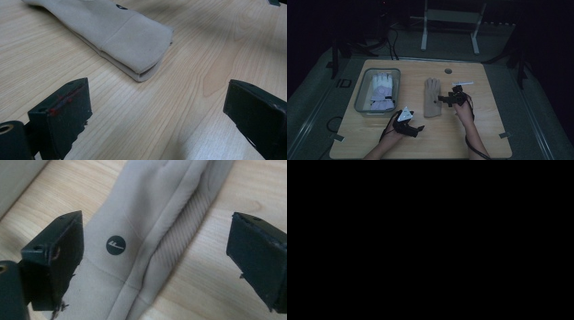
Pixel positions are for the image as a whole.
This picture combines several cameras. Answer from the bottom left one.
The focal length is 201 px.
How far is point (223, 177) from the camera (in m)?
0.186
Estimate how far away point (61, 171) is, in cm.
27.5
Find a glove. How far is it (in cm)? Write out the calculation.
Position in the image: (162, 210)
Opposite edges: (110, 194), (189, 243)
Size in pixels = √((189 - 110)² + (243 - 194)²) = 93 px
Physical size ≈ 8.6 cm
Depth = focal length × physical size / size in pixels = 201 × 8.6 / 93 = 18.6 cm
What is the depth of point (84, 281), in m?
0.163
